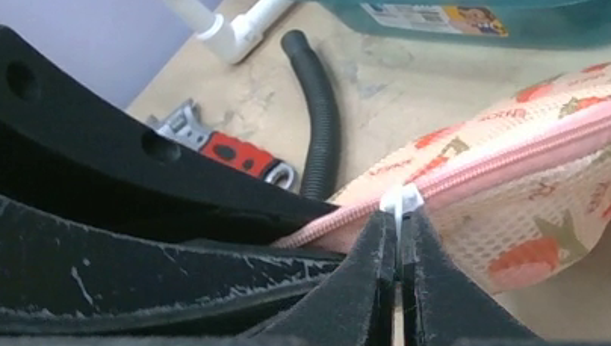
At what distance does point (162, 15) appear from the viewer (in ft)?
2.662

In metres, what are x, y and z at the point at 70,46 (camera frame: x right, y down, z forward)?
(-0.258, -0.142, 0.774)

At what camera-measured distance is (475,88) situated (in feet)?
1.546

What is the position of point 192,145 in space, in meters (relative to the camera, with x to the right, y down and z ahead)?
(-0.103, -0.026, 0.639)

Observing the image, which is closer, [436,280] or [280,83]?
[436,280]

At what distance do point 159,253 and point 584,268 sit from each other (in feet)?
0.927

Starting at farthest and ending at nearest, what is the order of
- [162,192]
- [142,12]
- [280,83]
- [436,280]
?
1. [142,12]
2. [280,83]
3. [162,192]
4. [436,280]

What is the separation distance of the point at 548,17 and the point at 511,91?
2.42 inches

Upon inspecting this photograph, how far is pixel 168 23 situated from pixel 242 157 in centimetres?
31.7

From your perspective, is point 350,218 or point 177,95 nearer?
point 350,218

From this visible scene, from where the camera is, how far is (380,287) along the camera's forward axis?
9.8cm

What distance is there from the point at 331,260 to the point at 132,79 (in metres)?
0.708

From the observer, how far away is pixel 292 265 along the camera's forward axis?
15.5 cm

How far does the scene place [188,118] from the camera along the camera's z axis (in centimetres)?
66.9

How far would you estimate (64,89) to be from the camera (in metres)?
0.136

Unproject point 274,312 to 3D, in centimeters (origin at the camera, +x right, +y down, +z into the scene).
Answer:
(-0.6, 3.1, 15.1)

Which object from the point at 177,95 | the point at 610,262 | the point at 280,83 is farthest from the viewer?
the point at 177,95

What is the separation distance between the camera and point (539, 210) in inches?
6.76

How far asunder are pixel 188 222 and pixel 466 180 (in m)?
0.066

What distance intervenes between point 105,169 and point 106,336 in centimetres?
3.2

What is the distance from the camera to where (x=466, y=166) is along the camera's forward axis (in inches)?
6.21

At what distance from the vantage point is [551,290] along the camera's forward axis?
1.162 feet

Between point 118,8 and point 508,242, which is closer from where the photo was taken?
point 508,242
